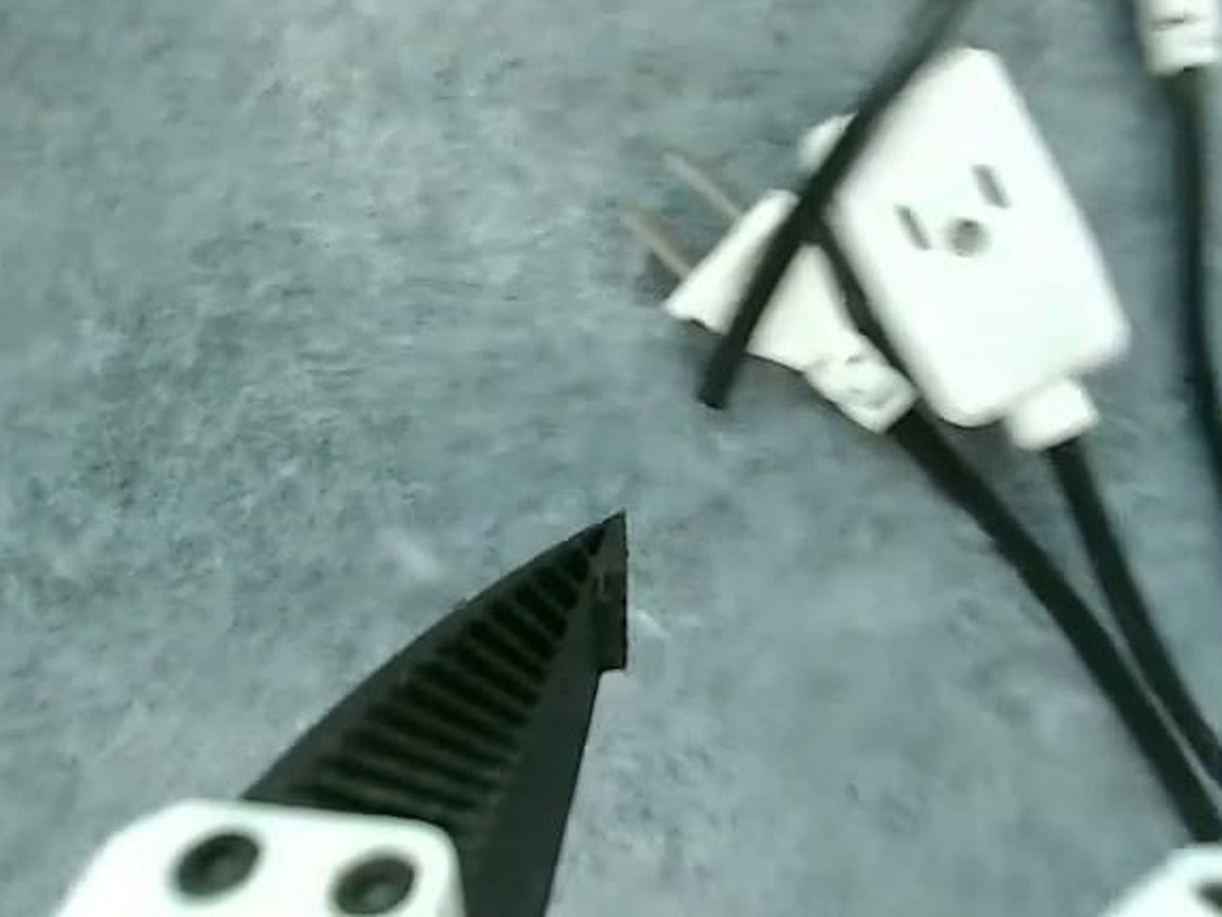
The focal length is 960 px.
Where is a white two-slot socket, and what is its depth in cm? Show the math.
Position in the image: (958, 221)
Endpoints: (895, 106), (1046, 391)
Apparent size = √((1046 − 895)² + (391 − 106)²) = 323 px
Physical size ≈ 4.6 cm
Depth = focal length × physical size / apparent size = 960 × 4.6 / 323 = 13.7 cm
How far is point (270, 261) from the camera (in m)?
0.166
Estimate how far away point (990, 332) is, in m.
0.137
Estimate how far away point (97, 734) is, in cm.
16.7
